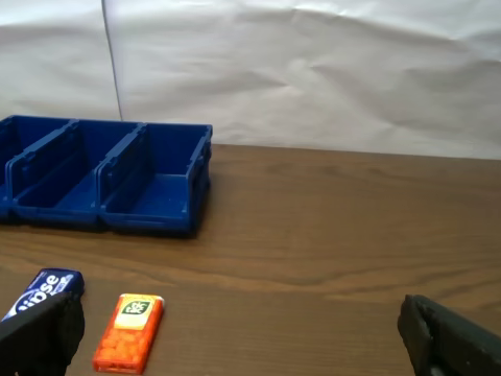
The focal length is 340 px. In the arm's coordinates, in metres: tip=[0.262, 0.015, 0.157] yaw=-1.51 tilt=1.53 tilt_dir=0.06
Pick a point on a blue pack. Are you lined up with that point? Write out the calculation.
Blue pack: pixel (54, 281)
Spot straight below the gripper: below the image
Gap right in the image ≈ -0.167 m
Gap up in the image ≈ 0.142 m
Image right, in the arm's axes = (cos(yaw), sin(yaw)) = (cos(-1.51), sin(-1.51)) = (0.061, -0.998)
Image up, in the arm's axes = (-sin(yaw), cos(yaw)) = (0.998, 0.061)
Move = gap right × image right + gap up × image up = -0.167 × (0.061, -0.998) + 0.142 × (0.998, 0.061) = (0.132, 0.175) m
Goal = tip + move = (0.262, 0.015) + (0.132, 0.175) = (0.394, 0.190) m
Distance to move = √(0.132² + 0.175²) = 0.219 m
Lined up (within 0.02 m)? 0.219 ≥ 0.02, so no
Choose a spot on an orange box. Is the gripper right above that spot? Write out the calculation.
Orange box: pixel (122, 353)
Spot straight below the gripper: below the image
Gap right in the image ≈ -0.090 m
Gap up in the image ≈ 0.084 m
Image right, in the arm's axes = (cos(yaw), sin(yaw)) = (cos(-1.51), sin(-1.51)) = (0.061, -0.998)
Image up, in the arm's axes = (-sin(yaw), cos(yaw)) = (0.998, 0.061)
Move = gap right × image right + gap up × image up = -0.090 × (0.061, -0.998) + 0.084 × (0.998, 0.061) = (0.078, 0.095) m
Goal = tip + move = (0.262, 0.015) + (0.078, 0.095) = (0.340, 0.110) m
Distance to move = √(0.078² + 0.095²) = 0.123 m
Lined up (within 0.02 m)? 0.123 ≥ 0.02, so no
